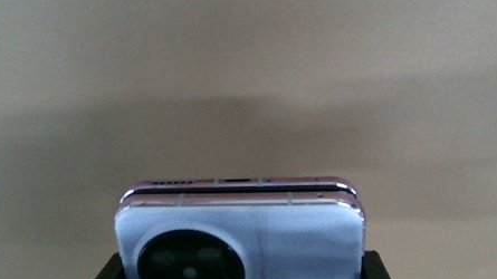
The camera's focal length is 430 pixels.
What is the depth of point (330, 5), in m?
0.192
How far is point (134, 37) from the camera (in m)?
0.202
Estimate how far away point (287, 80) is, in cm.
21.0
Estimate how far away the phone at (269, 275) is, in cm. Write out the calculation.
Real size ≈ 7.2 cm
Endpoints: (126, 275), (360, 275)
Size in the image = 360 − 126 = 234 px
Depth = focal length × real size ÷ size in the image = 430 × 7.2 ÷ 234 = 13.2 cm
